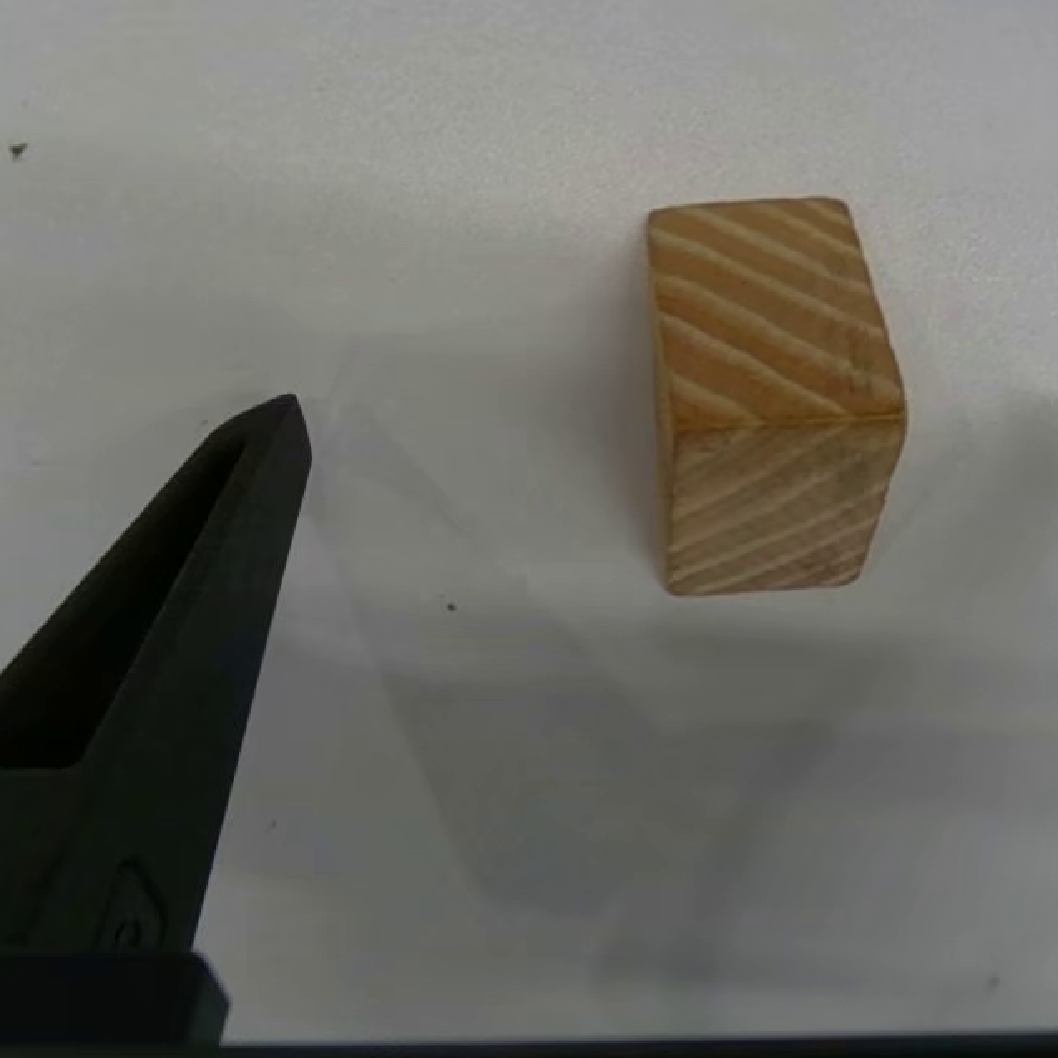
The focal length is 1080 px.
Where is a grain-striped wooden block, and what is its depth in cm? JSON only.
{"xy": [776, 366], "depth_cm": 11.2}
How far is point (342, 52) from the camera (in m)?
0.12
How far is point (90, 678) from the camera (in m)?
0.08
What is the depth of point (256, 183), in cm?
12.6
